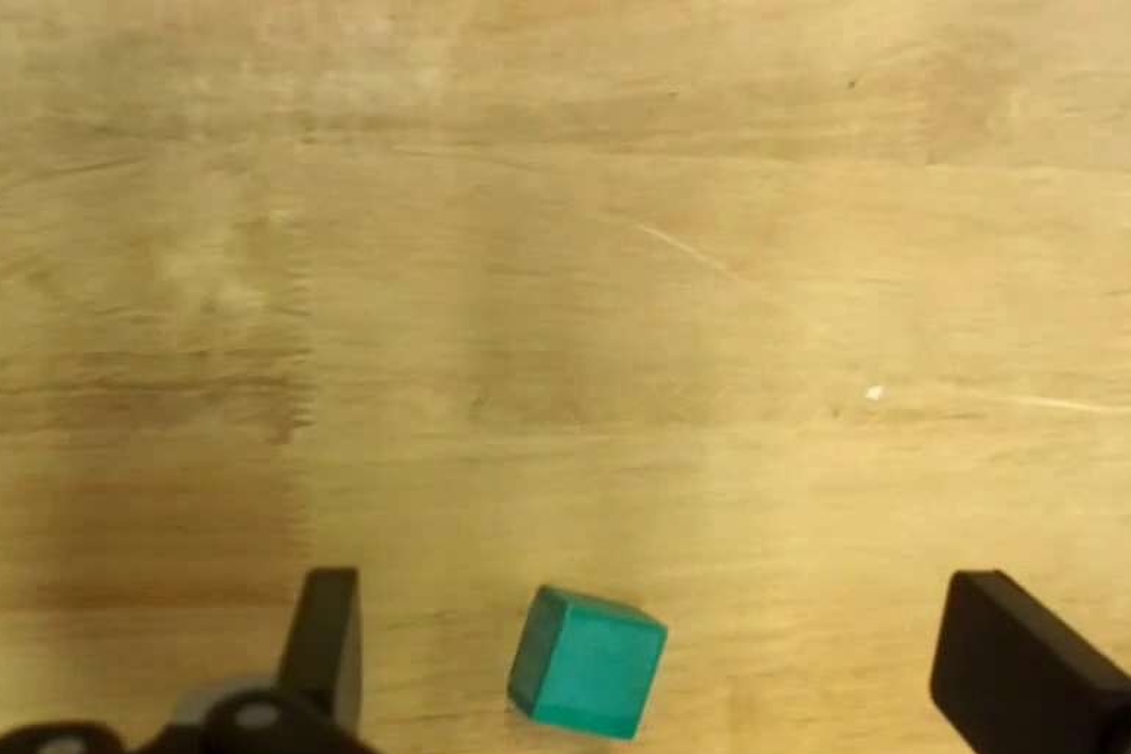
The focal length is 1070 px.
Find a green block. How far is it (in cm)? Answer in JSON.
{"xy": [596, 664], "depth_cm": 29.8}
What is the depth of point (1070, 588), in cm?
35.5
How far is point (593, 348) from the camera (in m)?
0.307
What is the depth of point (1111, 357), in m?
0.346
